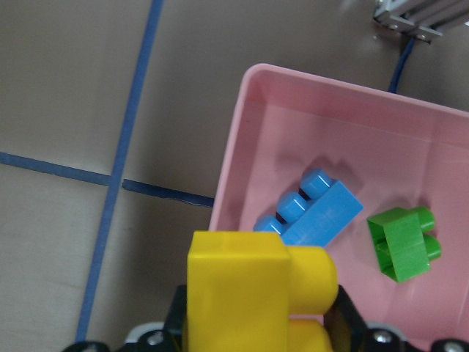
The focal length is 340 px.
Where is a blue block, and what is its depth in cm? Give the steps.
Position in the image: (315, 219)
Edges: (286, 194), (331, 239)
Apparent size = √((331 − 286)² + (239 − 194)²) = 64 px
Real size ≈ 5.9 cm
Depth = focal length × real size / apparent size = 340 × 5.9 / 64 = 31.3 cm
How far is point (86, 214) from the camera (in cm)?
32.5
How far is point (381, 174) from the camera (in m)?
0.356
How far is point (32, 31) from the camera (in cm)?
30.3
